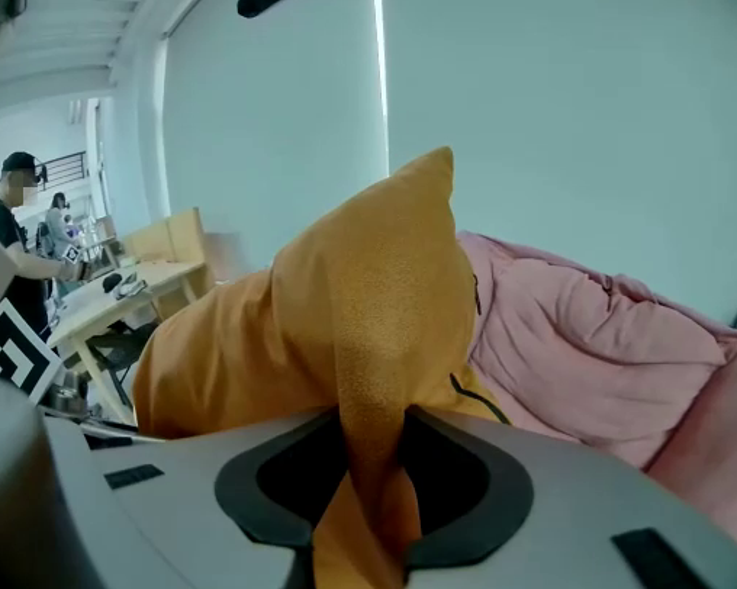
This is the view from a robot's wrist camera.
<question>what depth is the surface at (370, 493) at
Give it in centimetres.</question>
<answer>It's roughly 8.9 centimetres from the lens.</answer>
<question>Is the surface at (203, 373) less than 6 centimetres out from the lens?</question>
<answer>no</answer>
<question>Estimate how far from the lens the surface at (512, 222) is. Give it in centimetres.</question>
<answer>It's 56.0 centimetres away.</answer>
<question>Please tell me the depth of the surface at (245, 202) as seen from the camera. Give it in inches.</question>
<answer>Maybe 39.7 inches.</answer>
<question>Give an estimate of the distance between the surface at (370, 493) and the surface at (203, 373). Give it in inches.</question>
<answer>5.2 inches</answer>
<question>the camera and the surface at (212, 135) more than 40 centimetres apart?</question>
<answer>yes</answer>
